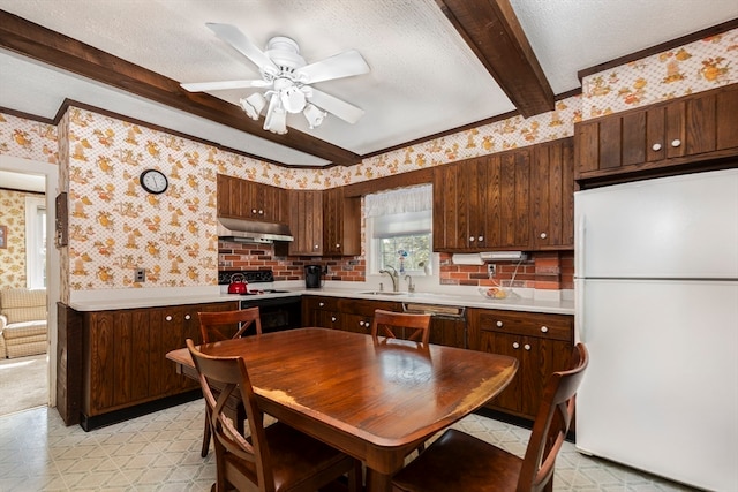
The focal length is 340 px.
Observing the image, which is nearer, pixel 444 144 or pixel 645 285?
pixel 645 285

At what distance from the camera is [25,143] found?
2.88 meters

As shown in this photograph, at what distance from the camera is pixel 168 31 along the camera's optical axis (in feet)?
6.24

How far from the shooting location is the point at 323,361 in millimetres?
1595

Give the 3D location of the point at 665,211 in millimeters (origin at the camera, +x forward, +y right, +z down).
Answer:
(1822, 1575, -184)

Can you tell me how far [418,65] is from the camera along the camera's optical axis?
2.25 metres

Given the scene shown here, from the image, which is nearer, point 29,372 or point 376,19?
point 376,19

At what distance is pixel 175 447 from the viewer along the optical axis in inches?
88.6

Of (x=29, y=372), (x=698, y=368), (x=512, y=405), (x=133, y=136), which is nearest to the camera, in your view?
(x=698, y=368)

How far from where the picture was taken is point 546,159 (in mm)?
2615

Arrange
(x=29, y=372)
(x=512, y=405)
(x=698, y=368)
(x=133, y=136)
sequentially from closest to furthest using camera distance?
(x=698, y=368) → (x=512, y=405) → (x=133, y=136) → (x=29, y=372)

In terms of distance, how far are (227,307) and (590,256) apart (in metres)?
2.91

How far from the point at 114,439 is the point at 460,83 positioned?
3.48 meters

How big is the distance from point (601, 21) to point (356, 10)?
4.37 feet

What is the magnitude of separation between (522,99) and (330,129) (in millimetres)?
1741

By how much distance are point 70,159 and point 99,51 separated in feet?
3.65

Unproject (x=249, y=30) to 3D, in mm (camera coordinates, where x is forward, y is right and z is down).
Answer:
(1885, -655, -1183)

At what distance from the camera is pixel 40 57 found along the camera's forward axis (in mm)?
1959

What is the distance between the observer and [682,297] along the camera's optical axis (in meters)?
1.78

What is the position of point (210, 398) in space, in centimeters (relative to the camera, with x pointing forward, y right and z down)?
(129, -59, 57)

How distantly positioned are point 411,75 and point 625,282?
6.10 ft

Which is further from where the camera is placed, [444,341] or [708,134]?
[444,341]

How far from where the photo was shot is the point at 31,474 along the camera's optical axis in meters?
1.98
